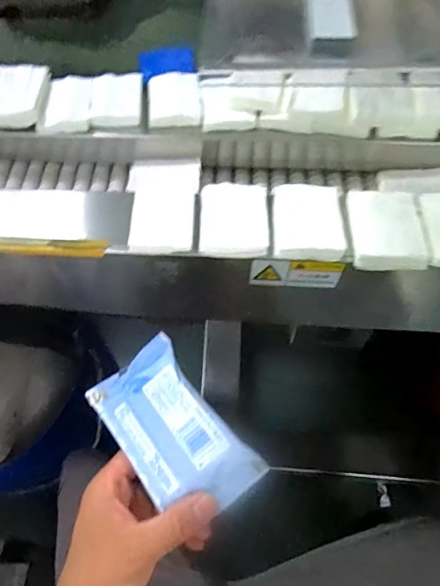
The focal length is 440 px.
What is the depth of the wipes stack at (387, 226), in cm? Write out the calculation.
Edge pixels: (349, 231), (423, 232)
Physical span ≈ 8.4 cm
Span in the image = sqrt((423 - 349)^2 + (232 - 231)^2) = 74 px
Distance from the camera = focal length * physical span / span in the image = 440 * 8.4 / 74 = 49.9 cm
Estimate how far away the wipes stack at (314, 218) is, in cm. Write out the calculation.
Edge pixels: (308, 184), (308, 259)
Physical span ≈ 8.7 cm
Span in the image = 259 - 184 = 75 px
Distance from the camera = focal length * physical span / span in the image = 440 * 8.7 / 75 = 51.0 cm
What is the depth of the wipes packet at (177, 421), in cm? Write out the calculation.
Edge pixels: (121, 370), (227, 507)
Physical span ≈ 13.7 cm
Span in the image = sqrt((227 - 121)^2 + (507 - 370)^2) = 173 px
Distance from the camera = focal length * physical span / span in the image = 440 * 13.7 / 173 = 34.8 cm
